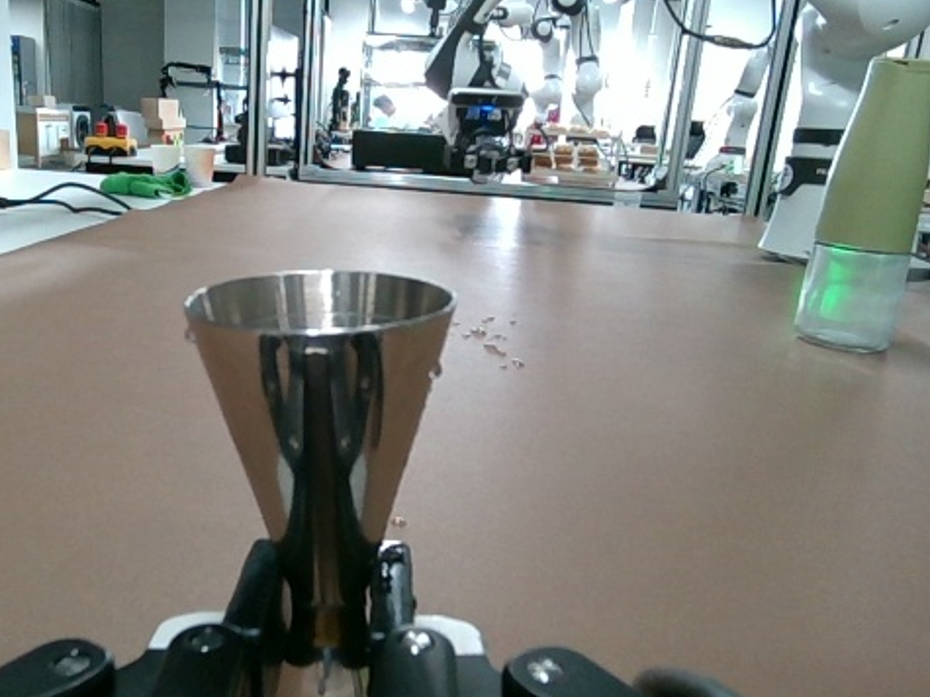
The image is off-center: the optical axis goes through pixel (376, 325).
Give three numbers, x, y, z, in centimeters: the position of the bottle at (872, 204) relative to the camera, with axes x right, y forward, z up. (39.7, 60.2, 9.7)
